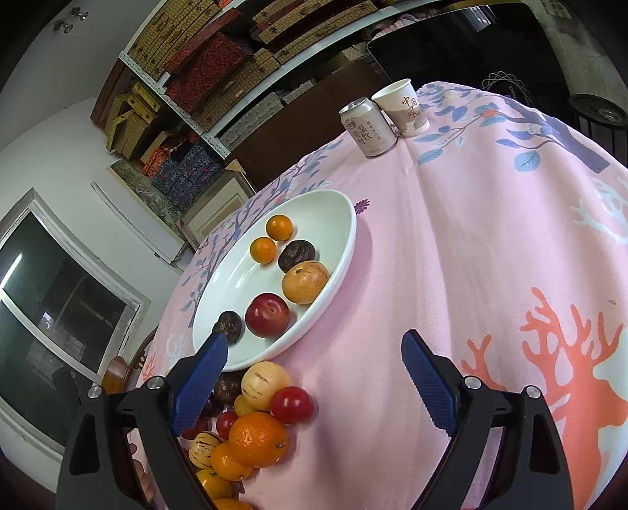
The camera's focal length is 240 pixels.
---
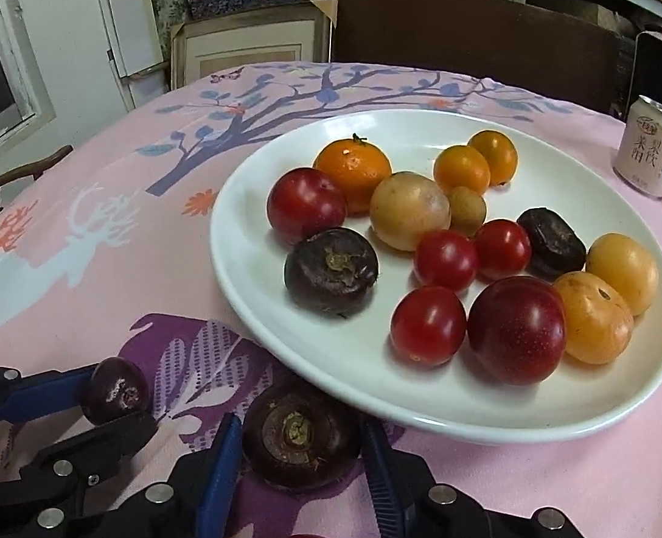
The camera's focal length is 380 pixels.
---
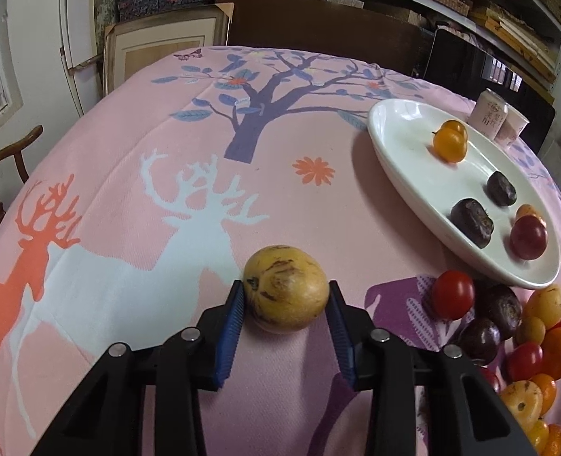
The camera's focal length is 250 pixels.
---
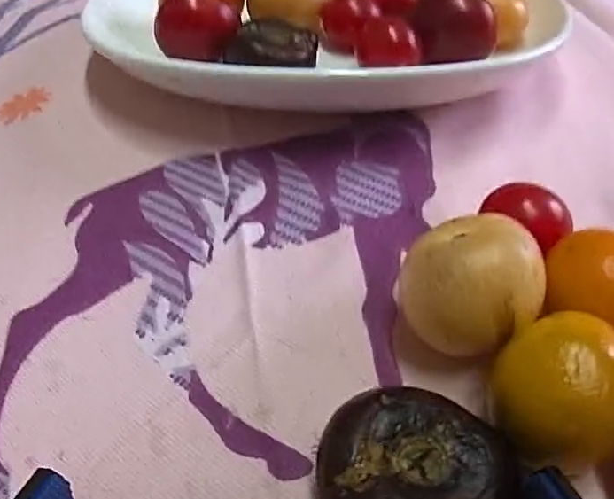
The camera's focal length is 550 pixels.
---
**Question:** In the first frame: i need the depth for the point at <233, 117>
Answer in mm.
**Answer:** Maybe 1007 mm.

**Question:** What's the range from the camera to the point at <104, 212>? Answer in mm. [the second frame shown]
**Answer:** I'd estimate 263 mm.

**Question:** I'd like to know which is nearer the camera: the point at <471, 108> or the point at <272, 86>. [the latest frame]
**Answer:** That's the point at <272, 86>.

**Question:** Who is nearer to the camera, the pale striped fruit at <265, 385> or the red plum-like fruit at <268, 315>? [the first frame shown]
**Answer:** I'd say the pale striped fruit.

